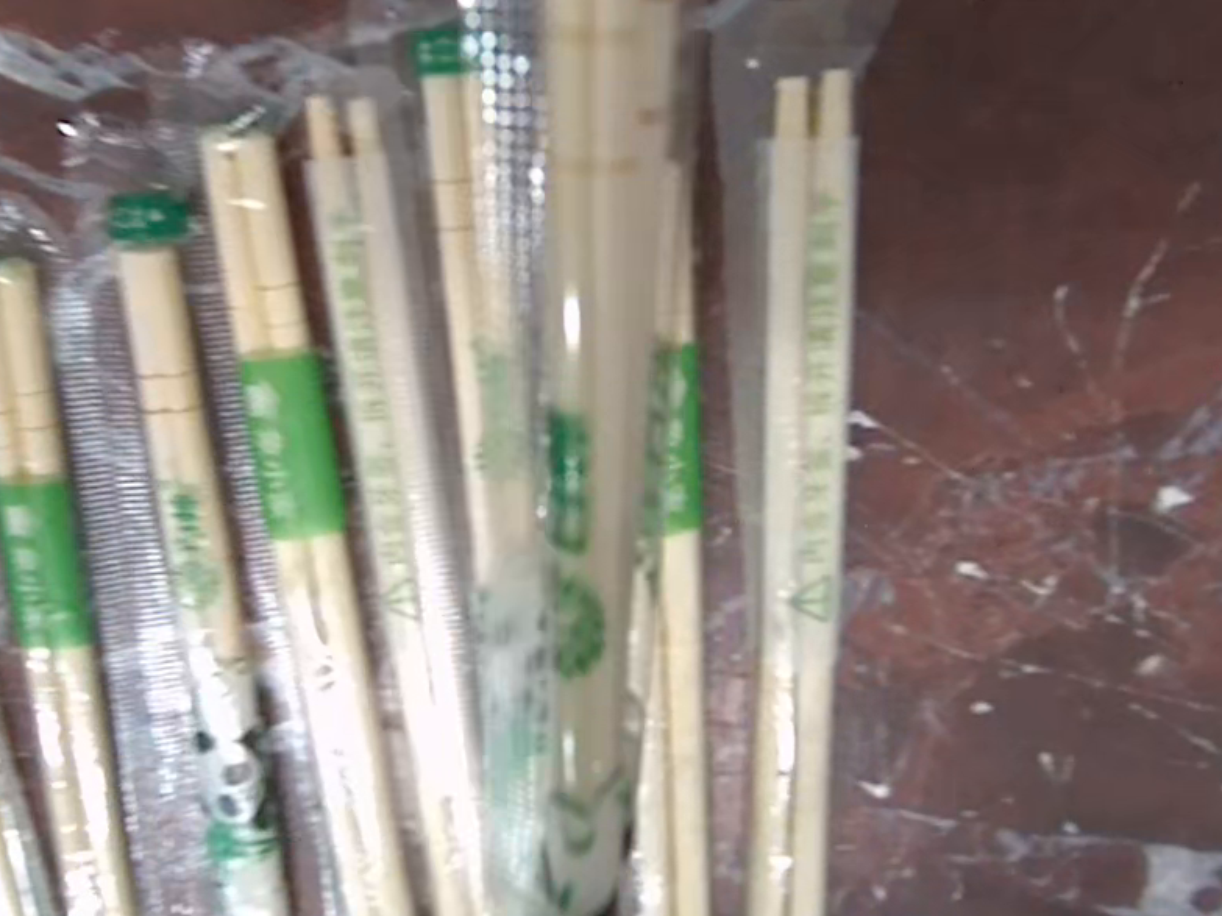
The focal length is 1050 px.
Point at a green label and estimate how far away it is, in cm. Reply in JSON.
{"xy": [289, 429], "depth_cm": 15.8}
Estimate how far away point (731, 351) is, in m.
0.149
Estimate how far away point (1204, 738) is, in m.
0.160
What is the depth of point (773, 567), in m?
0.154
